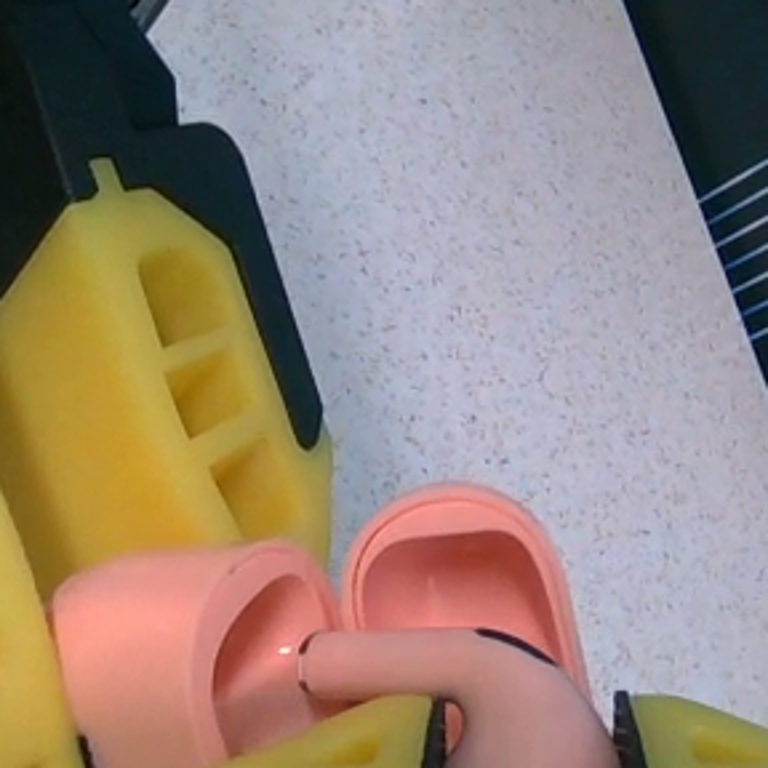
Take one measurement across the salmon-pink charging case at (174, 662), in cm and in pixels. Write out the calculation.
Physical size ~ 2.5 cm
Edges: (67, 698), (338, 608)
Apparent size = sqrt((338 - 67)**2 + (698 - 608)**2) = 286 px
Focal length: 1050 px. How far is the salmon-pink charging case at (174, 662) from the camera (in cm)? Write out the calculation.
Depth = focal length * physical size / apparent size = 1050 * 2.5 / 286 = 9.2 cm
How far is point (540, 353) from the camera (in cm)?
57.5
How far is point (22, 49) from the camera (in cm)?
10.2
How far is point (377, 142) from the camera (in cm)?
55.2
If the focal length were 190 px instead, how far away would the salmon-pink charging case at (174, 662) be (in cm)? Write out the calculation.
Depth = focal length * physical size / apparent size = 190 * 2.5 / 286 = 1.7 cm
